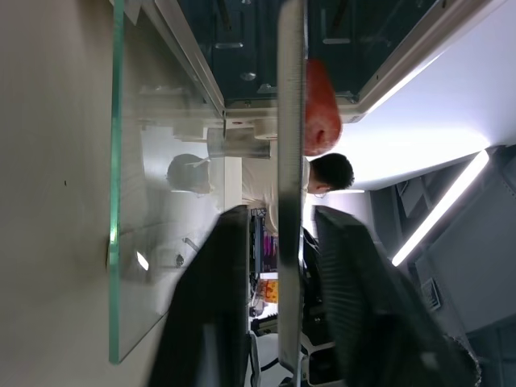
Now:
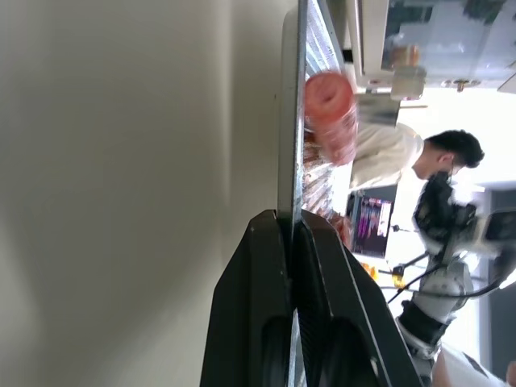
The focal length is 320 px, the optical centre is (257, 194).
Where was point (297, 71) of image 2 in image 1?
moved
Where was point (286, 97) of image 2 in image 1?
moved
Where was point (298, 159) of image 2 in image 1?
moved
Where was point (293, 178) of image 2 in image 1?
moved
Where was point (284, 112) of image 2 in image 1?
moved
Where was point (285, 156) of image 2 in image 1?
moved
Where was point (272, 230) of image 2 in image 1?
on the gripper
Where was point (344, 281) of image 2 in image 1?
on the gripper
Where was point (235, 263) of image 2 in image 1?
on the gripper
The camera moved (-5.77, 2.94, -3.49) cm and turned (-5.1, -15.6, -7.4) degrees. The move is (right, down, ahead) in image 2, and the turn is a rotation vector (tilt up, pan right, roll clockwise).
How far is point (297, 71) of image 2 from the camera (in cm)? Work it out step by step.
Match in image 1: it moved, so can't triangulate
Depth ≈ 7.2 cm
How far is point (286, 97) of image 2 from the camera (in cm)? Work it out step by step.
Match in image 1: it moved, so can't triangulate
Depth ≈ 7.4 cm
